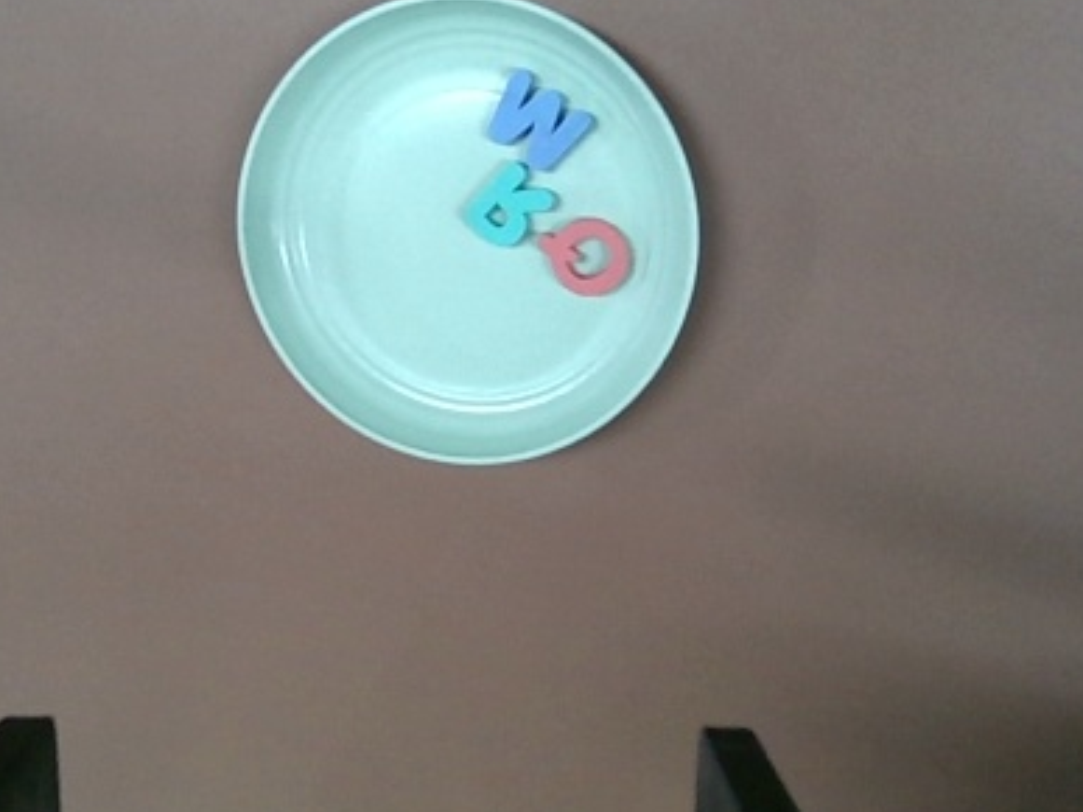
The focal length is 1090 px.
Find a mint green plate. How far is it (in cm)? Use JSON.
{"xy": [443, 343], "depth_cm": 48.9}
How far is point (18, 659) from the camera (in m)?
0.62
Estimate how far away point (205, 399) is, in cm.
53.9
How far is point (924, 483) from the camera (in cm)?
45.4
